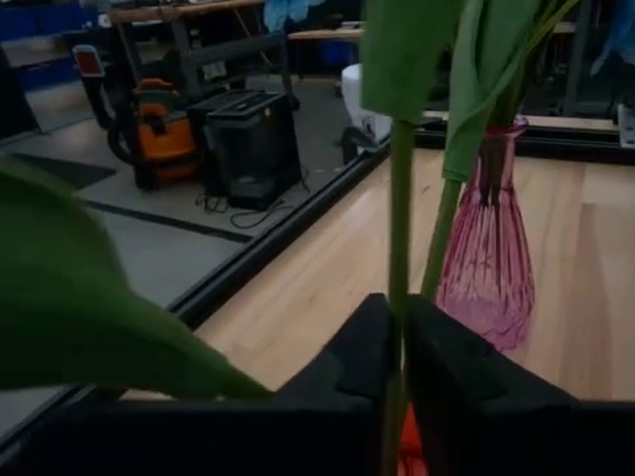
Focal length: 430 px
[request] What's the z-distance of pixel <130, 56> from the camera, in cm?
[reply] Roughly 331.3 centimetres.
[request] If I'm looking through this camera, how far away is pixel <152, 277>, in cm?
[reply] Roughly 196.8 centimetres.
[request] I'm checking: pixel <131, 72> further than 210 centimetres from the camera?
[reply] Yes.
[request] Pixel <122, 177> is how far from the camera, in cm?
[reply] Roughly 311.6 centimetres.
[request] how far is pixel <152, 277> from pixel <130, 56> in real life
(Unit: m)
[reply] Roughly 2.131 metres.
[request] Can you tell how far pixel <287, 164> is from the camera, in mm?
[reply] Roughly 2541 millimetres.
